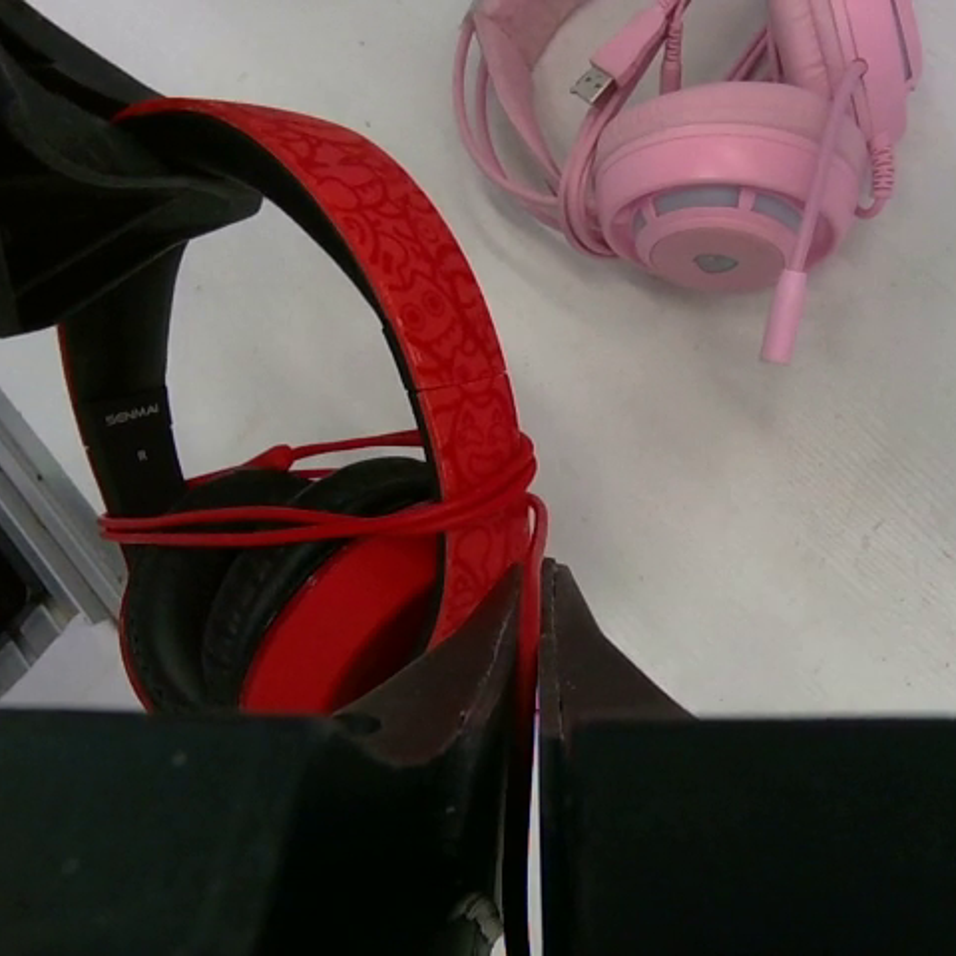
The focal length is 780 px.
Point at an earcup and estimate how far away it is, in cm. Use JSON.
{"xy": [170, 588], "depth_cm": 20.9}
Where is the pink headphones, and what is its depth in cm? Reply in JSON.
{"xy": [723, 188], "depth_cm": 27.6}
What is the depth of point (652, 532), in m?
0.366
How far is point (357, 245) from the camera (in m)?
0.162
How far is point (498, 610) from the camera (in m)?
0.113
